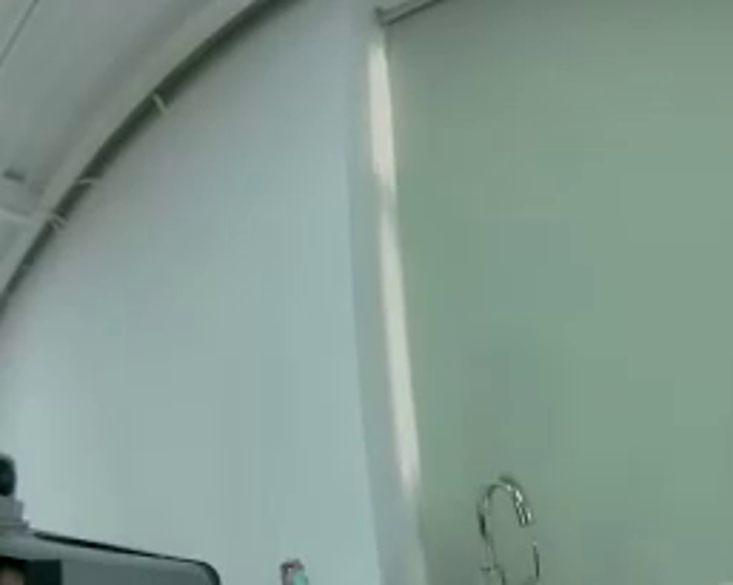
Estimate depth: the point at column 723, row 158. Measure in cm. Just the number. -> 75.4
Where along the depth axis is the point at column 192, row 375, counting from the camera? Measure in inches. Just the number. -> 47.7
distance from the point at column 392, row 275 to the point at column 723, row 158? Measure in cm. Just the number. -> 80.0
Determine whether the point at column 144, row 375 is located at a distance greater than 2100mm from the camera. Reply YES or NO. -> NO
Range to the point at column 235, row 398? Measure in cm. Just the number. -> 107.3
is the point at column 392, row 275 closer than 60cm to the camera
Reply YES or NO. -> NO
